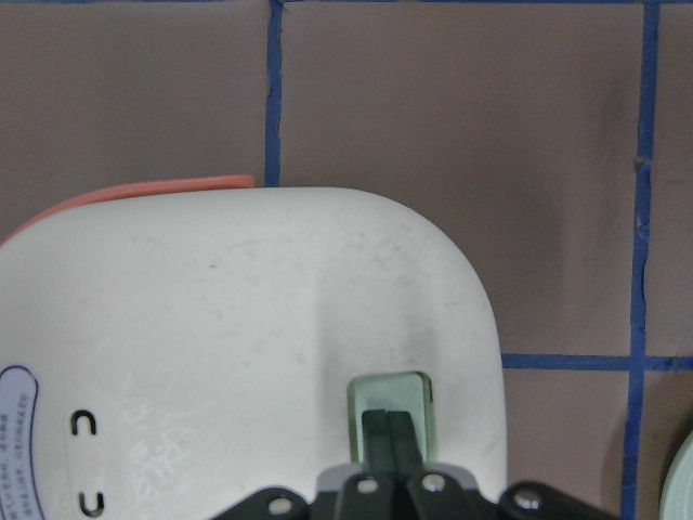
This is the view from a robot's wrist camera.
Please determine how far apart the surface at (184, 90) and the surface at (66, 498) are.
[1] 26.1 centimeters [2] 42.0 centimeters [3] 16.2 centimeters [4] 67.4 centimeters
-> [1] 26.1 centimeters
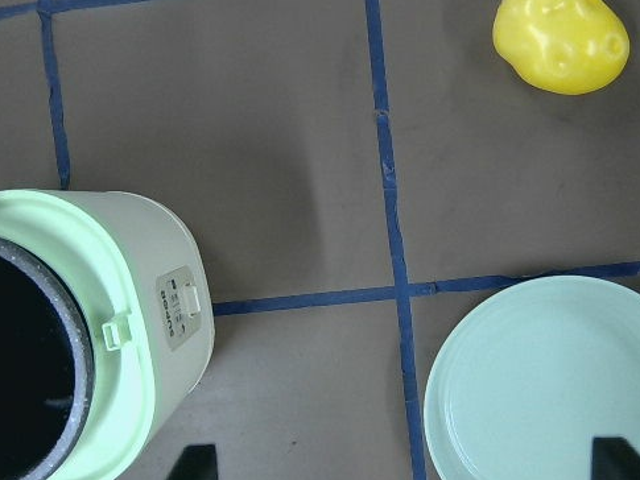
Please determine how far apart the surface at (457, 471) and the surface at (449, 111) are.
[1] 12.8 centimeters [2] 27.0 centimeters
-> [2] 27.0 centimeters
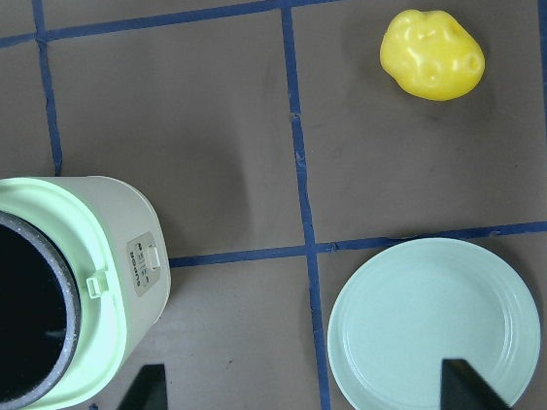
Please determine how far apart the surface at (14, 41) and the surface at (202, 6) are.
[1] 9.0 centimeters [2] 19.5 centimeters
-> [2] 19.5 centimeters
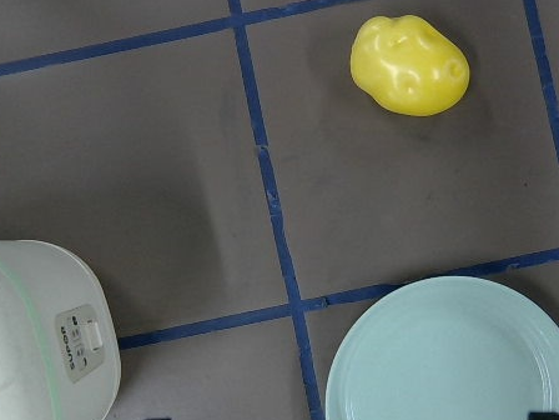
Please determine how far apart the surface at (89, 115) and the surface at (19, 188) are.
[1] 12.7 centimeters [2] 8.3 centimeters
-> [2] 8.3 centimeters
